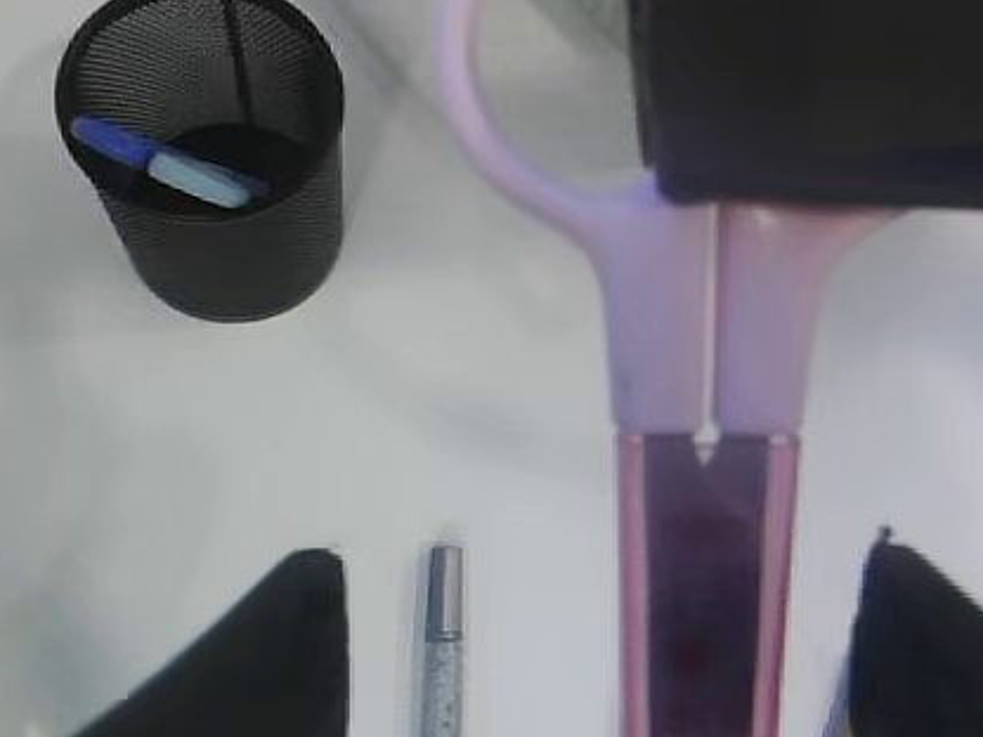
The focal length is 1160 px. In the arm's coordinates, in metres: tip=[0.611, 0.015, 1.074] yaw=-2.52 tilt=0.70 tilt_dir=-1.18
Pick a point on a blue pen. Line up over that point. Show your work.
Blue pen: pixel (166, 164)
Where the gripper would land: (426, 671)
Error right in the picture ≈ -0.087 m
Error up in the picture ≈ 0.138 m
Picture right, in the arm's axes = (cos(yaw), sin(yaw)) = (cos(-2.52), sin(-2.52)) = (-0.813, -0.582)
Picture up, in the arm's axes = (-sin(yaw), cos(yaw)) = (0.582, -0.813)
Move = error right × picture right + error up × picture up = -0.087 × (-0.813, -0.582) + 0.138 × (0.582, -0.813) = (0.151, -0.062) m
New position = tip + move = (0.611, 0.015) + (0.151, -0.062) = (0.762, -0.047) m
Distance to move = √(0.151² + (-0.062)²) = 0.163 m
Already lined up (within 0.02 m)? 0.163 ≥ 0.02, so no
